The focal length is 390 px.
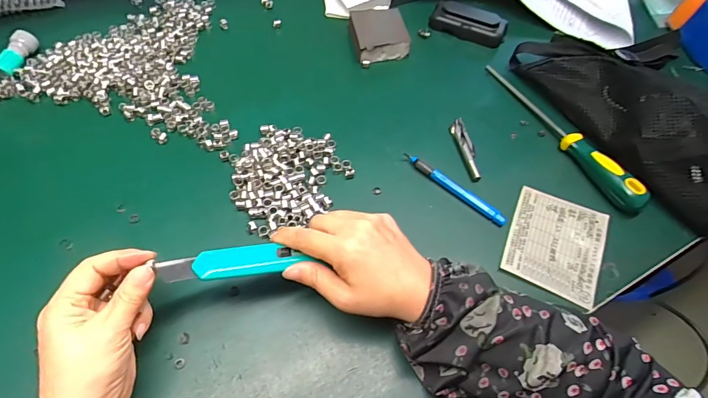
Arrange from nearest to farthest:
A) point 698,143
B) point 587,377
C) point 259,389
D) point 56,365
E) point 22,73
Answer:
1. point 56,365
2. point 587,377
3. point 259,389
4. point 698,143
5. point 22,73

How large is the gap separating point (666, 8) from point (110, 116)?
2.690 ft

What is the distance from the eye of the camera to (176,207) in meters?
0.395

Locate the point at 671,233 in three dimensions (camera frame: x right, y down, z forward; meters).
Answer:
(0.340, 0.037, 0.418)

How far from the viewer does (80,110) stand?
0.447 meters

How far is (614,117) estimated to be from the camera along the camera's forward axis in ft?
1.472

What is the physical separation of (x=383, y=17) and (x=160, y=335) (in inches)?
18.72

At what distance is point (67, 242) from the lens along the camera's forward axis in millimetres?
364

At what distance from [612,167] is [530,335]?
0.792 ft

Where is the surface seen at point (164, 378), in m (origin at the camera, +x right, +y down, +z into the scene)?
(-0.151, 0.143, 0.311)

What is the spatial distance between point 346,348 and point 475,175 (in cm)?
22.9

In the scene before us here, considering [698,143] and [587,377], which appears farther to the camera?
[698,143]

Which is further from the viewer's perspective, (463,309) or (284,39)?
(284,39)

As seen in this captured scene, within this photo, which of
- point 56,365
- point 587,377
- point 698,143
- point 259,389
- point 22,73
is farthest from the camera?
point 22,73

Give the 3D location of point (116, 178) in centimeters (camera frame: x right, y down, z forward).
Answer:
(-24.7, -2.1, 40.5)

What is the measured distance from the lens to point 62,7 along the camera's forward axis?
542mm

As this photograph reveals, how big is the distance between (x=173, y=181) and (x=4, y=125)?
210 mm

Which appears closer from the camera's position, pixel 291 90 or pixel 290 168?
pixel 290 168

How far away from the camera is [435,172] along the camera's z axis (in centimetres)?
42.0

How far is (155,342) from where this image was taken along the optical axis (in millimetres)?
323

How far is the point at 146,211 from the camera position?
389 mm

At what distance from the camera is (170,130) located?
1.434ft

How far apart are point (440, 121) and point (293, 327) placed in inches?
11.52
